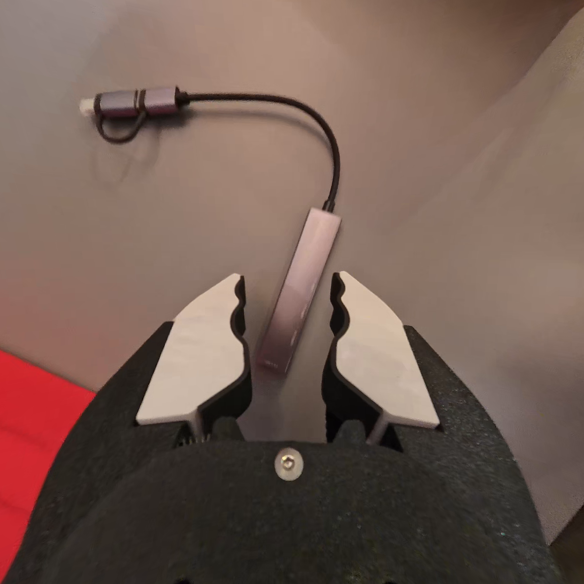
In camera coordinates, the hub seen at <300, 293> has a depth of 16.1 centimetres.
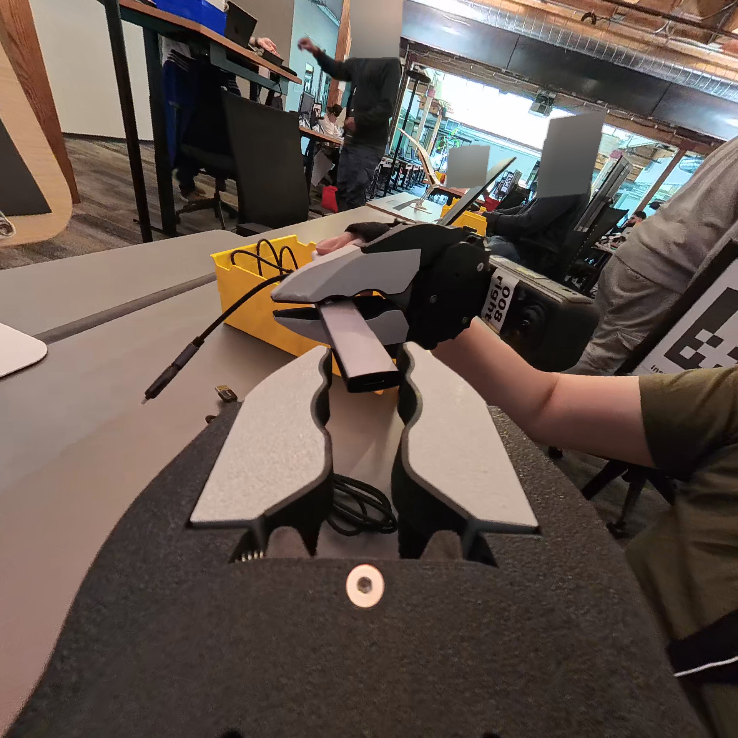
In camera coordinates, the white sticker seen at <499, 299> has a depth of 21.3 centimetres.
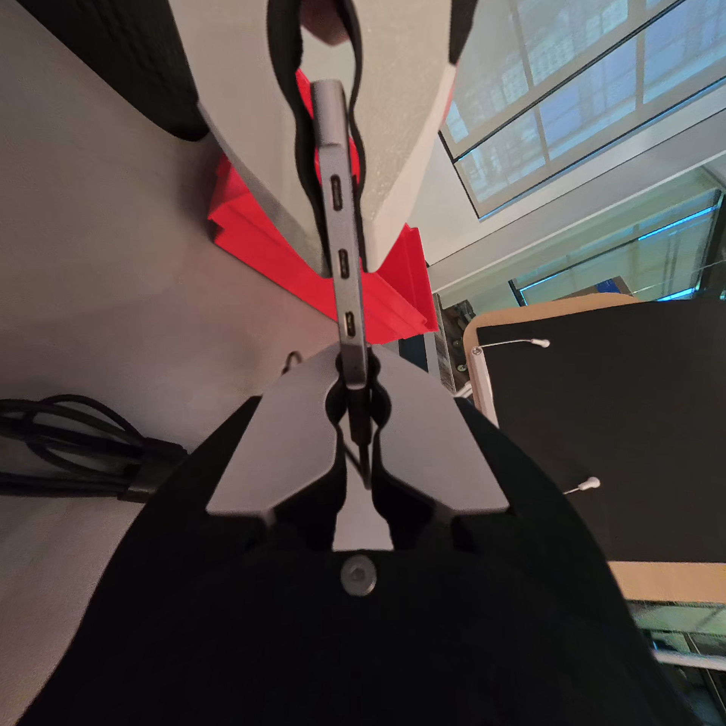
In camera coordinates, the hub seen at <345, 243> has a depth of 8.6 centimetres.
